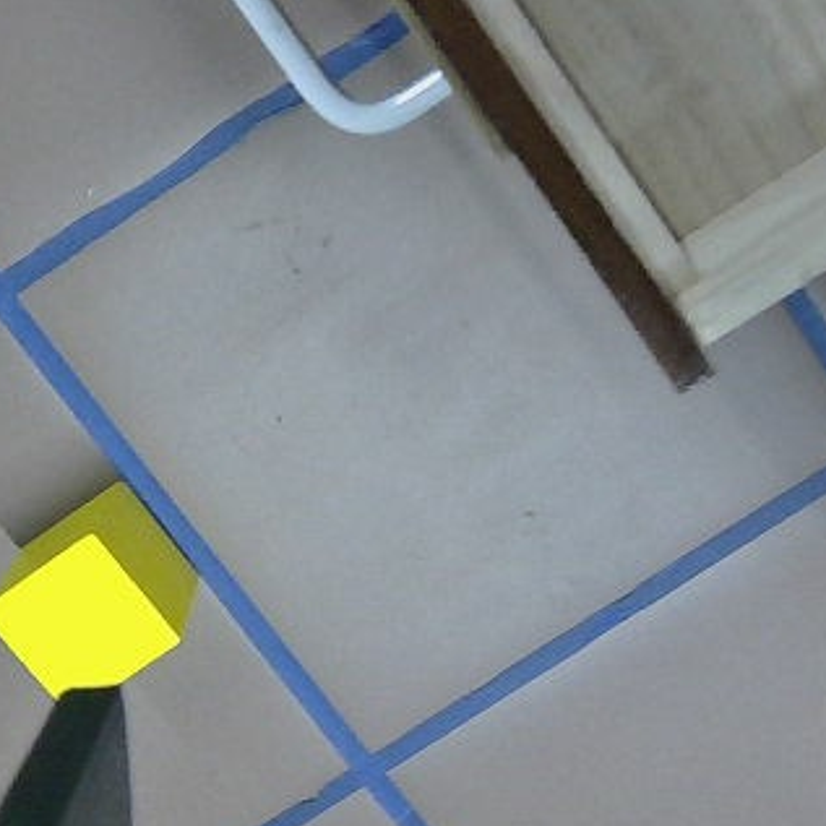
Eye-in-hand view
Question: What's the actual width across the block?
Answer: 6.5 centimetres

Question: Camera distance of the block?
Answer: 41.2 centimetres

